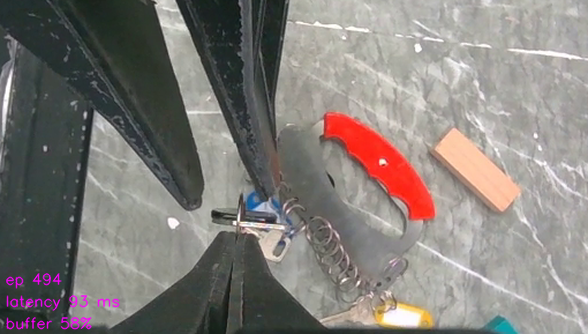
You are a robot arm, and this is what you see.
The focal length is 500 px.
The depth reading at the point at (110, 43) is 11.8cm.
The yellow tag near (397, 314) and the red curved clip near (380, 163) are 12.2cm apart.
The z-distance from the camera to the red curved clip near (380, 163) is 40.4cm.
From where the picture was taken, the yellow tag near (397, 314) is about 40.5cm away.
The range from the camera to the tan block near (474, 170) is 40.8cm.
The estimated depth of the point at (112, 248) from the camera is 38.6cm.
